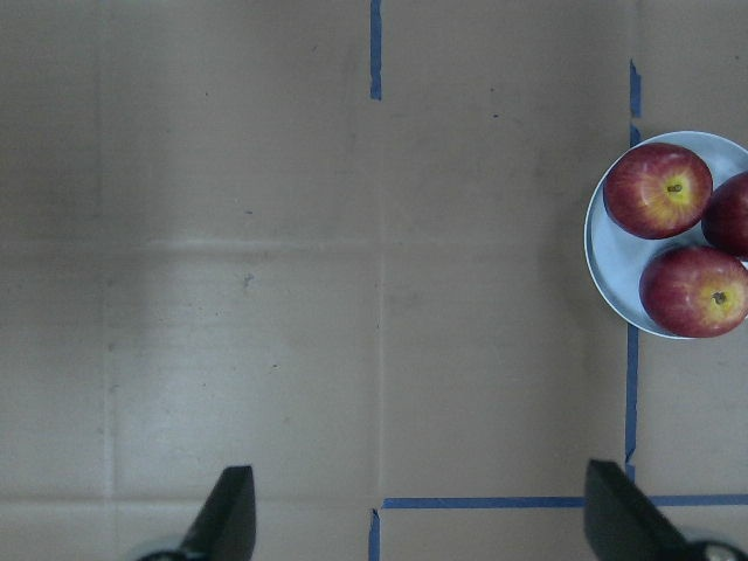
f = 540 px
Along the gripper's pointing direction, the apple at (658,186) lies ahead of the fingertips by 27 centimeters.
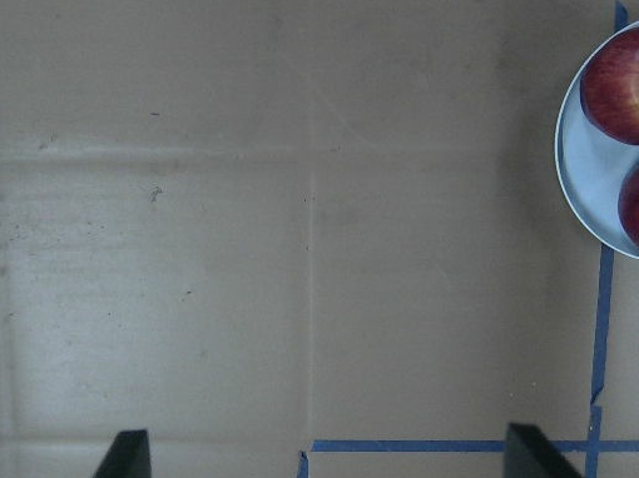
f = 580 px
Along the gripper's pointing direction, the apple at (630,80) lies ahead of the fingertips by 22 centimeters.
